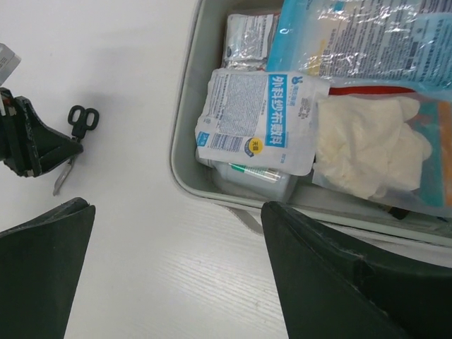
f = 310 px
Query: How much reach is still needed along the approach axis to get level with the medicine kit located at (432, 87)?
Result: Along where the gripper points, the separation between its tips and the medicine kit located at (432, 87) is 0.113 metres.
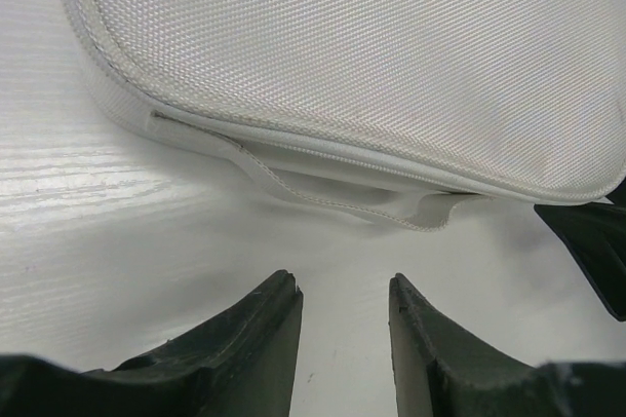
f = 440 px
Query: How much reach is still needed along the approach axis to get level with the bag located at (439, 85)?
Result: Along where the gripper points, the separation between its tips and the bag located at (439, 85) is 0.072 metres.
